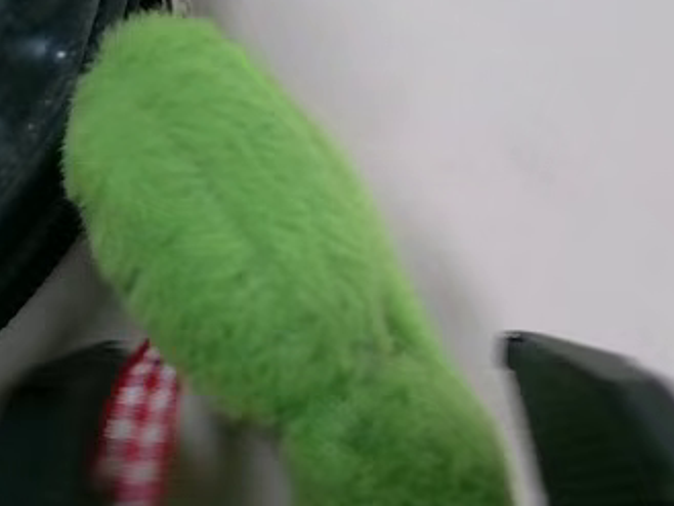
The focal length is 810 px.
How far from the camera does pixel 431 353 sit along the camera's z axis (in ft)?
0.299

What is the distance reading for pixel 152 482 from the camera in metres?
0.088

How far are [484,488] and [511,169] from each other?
0.086m

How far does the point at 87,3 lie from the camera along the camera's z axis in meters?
0.112

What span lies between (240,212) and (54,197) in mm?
27

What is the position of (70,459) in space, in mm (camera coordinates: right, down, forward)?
(-25, 20, 74)

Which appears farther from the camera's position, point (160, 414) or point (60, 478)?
point (160, 414)

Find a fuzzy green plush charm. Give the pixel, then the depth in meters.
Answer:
(273,328), 0.085 meters

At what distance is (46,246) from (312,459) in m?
0.043

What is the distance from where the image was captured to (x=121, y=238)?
0.285 ft

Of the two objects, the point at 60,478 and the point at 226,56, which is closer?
the point at 60,478

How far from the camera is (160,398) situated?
9.2 centimetres

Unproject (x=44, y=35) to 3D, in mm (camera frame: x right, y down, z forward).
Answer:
(-41, -31, 110)

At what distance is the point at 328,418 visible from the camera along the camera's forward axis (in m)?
0.085

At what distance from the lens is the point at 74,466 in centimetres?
7.4

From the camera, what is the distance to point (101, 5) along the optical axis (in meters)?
0.112
